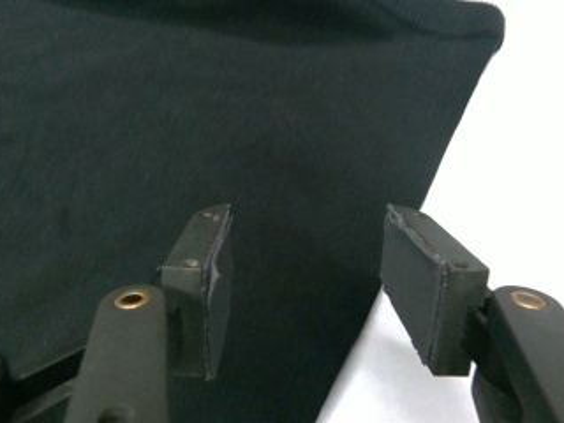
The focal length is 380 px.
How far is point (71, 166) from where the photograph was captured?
7.26 inches

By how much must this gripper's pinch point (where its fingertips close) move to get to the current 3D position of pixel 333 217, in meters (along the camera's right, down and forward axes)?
(0.015, -0.004, 0.054)

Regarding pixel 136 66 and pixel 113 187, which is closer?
pixel 113 187

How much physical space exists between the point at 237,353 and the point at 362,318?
0.05 metres

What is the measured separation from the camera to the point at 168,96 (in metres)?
0.20

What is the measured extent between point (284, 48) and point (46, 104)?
0.426 ft

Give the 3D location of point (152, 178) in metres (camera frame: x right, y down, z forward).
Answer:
(-0.060, -0.015, 0.178)

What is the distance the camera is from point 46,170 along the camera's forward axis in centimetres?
18.4

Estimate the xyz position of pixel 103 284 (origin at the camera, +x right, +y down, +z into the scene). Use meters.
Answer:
(-0.075, 0.031, 0.160)

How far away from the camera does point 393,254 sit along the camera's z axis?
9.7cm

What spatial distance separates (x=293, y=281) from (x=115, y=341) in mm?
104

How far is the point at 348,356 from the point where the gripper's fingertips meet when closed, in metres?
0.05

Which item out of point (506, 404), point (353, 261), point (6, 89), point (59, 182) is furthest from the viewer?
point (6, 89)

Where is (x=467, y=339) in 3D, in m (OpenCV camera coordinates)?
(0.035, 0.024, 0.073)

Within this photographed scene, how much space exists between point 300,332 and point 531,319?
0.296 ft

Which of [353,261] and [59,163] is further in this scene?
[59,163]

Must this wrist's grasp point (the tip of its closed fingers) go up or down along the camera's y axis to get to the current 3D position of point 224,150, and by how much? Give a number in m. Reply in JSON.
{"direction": "up", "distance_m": 0.035}

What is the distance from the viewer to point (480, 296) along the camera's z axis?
2.84 inches

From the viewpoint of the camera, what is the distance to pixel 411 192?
167 mm

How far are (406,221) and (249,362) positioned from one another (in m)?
0.08

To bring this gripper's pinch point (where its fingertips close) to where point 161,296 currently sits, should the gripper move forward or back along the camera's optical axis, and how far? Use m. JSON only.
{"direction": "back", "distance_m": 0.044}

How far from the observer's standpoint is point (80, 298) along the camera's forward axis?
0.16 m

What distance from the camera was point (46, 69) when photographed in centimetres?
20.9

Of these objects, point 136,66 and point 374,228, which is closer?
point 374,228

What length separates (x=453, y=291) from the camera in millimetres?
73

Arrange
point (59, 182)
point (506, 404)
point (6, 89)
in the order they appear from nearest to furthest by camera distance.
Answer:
point (506, 404) → point (59, 182) → point (6, 89)

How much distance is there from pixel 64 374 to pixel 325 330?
0.10 m
